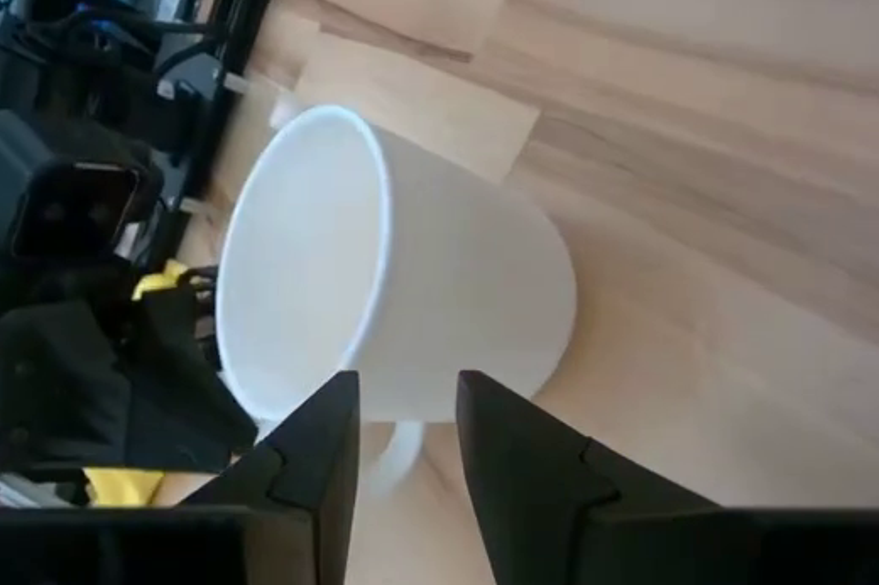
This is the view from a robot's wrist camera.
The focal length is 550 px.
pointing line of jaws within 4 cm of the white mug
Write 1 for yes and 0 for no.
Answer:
1
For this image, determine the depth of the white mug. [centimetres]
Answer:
12.4 cm
